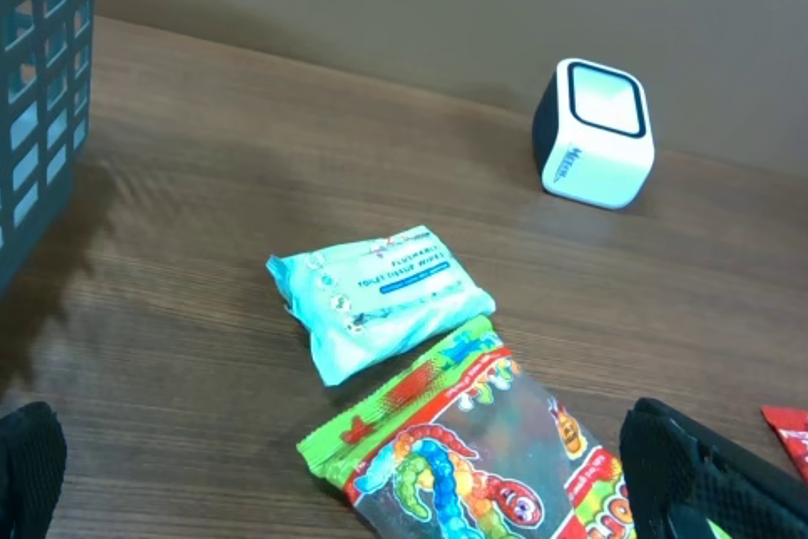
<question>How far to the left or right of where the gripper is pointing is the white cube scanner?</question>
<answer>209 mm to the right</answer>
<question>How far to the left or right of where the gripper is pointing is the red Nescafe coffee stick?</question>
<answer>281 mm to the right</answer>
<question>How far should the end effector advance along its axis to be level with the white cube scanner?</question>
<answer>~385 mm</answer>
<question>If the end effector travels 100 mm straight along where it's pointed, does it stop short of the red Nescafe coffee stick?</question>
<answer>yes</answer>
